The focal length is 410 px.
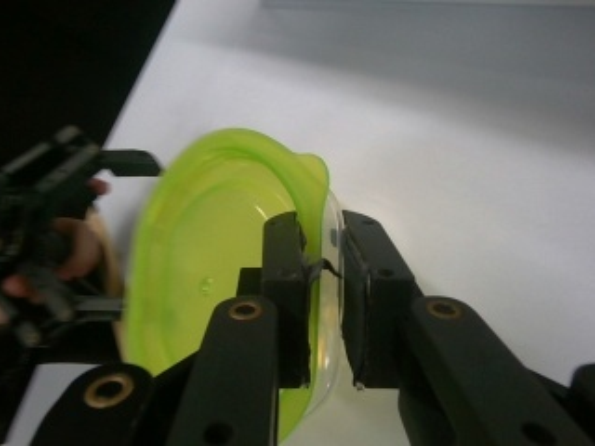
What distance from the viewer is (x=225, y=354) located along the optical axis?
0.061m

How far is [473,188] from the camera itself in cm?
14.8

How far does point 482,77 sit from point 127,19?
1153 millimetres

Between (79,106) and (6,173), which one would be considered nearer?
(6,173)

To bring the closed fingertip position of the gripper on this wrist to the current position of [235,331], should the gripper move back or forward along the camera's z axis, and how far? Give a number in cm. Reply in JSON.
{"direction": "back", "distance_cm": 4.6}

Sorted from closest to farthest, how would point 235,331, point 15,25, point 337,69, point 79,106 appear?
1. point 235,331
2. point 337,69
3. point 15,25
4. point 79,106

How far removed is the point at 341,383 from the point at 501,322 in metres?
0.066

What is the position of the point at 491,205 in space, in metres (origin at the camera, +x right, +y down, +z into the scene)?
(0.067, -0.006, 0.141)

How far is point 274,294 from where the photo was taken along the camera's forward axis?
7.9 centimetres

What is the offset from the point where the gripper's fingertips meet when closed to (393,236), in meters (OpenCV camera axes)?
(0.034, -0.001, 0.052)

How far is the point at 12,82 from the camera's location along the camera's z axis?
96.6 centimetres

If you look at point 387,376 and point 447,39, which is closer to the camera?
point 387,376

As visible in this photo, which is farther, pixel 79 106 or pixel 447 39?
pixel 79 106

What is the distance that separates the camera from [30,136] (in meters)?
1.030

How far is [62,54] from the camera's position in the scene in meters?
1.008

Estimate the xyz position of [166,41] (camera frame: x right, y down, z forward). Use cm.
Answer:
(-14.4, -20.0, 43.9)

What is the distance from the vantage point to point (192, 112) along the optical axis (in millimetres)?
334

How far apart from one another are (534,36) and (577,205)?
2.64 inches

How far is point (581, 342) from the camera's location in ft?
0.372

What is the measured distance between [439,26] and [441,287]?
11.6 centimetres

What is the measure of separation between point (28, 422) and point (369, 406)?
15.64 inches

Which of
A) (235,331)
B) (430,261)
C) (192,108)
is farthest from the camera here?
(192,108)

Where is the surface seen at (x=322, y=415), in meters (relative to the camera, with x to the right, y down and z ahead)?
(0.010, 0.077, 0.163)

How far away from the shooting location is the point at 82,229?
305 millimetres

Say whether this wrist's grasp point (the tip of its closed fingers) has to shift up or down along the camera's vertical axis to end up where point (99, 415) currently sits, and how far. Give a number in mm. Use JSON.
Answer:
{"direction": "down", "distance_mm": 19}

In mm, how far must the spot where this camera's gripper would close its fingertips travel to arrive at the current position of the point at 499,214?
69

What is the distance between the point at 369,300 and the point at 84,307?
0.723 feet
